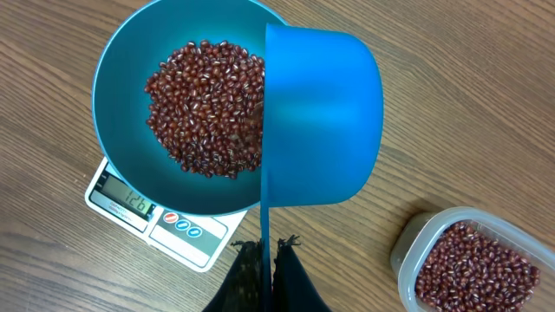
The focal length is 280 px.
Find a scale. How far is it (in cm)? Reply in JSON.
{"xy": [192, 237], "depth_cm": 29.1}
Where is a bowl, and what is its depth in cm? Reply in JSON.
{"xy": [427, 225], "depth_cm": 25.3}
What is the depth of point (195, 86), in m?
0.25
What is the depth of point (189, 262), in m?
0.29
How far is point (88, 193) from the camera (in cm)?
28.9
